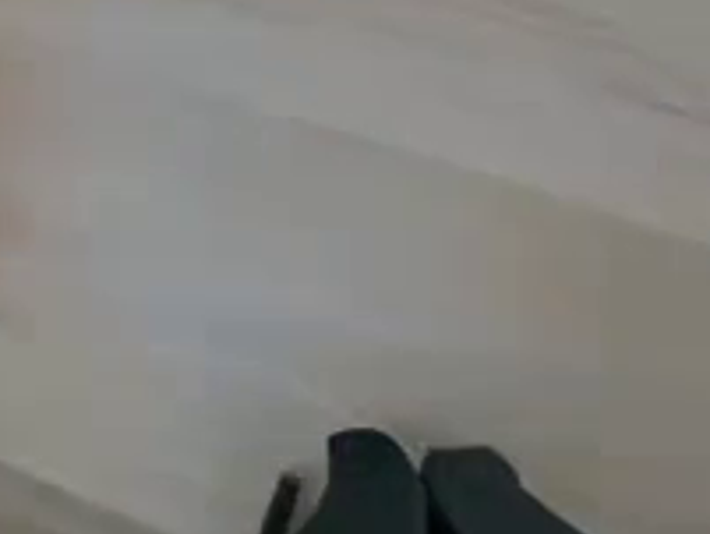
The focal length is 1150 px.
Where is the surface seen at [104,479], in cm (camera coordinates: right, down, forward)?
(-2.5, 2.1, 11.4)

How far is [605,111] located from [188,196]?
40mm

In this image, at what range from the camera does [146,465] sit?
112 millimetres

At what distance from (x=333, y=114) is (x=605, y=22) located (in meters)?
0.026

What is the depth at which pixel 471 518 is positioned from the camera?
0.086 m

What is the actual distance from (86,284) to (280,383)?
0.023 m

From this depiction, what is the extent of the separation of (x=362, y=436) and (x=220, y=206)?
0.085ft

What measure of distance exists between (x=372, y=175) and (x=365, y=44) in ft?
0.040

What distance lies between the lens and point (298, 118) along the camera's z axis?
4.27 inches

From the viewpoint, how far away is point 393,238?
0.106 metres

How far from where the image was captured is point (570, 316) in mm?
102

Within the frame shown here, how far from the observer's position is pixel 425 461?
0.330 feet

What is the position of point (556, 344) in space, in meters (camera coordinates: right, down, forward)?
(0.018, 0.007, 0.102)

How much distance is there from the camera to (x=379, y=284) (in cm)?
10.6

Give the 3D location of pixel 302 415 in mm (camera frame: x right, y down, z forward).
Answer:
(-5, 14, 108)

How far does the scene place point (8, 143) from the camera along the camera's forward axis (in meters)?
0.117

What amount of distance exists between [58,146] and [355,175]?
3.1cm

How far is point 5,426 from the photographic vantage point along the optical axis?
0.383 ft
